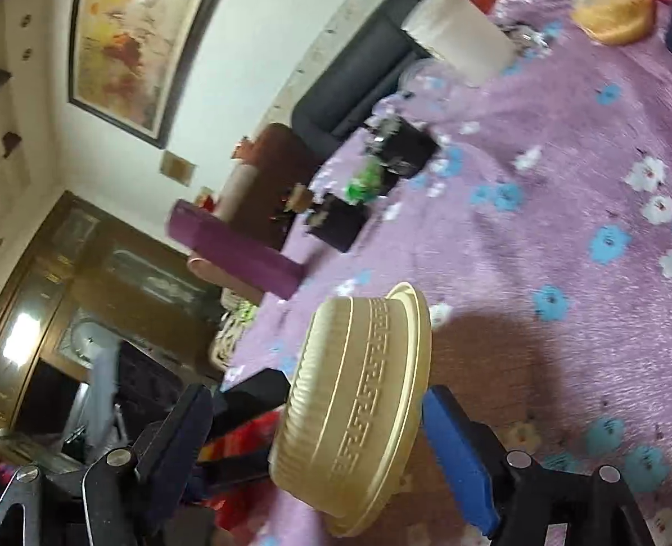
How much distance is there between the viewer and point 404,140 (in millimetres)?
363

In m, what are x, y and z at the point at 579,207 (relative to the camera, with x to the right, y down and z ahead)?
(0.151, -0.043, 0.172)

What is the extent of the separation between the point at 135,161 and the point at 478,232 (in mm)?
2924

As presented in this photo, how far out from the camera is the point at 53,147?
235.4cm

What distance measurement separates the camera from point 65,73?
164.7cm

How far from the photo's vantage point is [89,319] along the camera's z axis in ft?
8.515

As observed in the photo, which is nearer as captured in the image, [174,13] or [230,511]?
[230,511]

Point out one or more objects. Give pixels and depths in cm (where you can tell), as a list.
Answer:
- framed painting [145,14]
- purple flowered cloth [600,329]: 13.2 cm

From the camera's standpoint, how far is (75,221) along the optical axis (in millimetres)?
2766

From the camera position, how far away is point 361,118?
1465 millimetres

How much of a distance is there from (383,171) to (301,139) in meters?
1.410

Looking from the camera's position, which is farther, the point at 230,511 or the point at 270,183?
the point at 270,183

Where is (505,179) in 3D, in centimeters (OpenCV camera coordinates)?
(13.0, -7.3, 23.6)

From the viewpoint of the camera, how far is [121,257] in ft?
9.725

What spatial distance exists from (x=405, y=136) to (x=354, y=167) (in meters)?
0.225

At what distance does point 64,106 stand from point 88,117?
11.14 inches

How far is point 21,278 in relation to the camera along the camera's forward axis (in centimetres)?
228.9

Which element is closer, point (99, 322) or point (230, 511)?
point (230, 511)
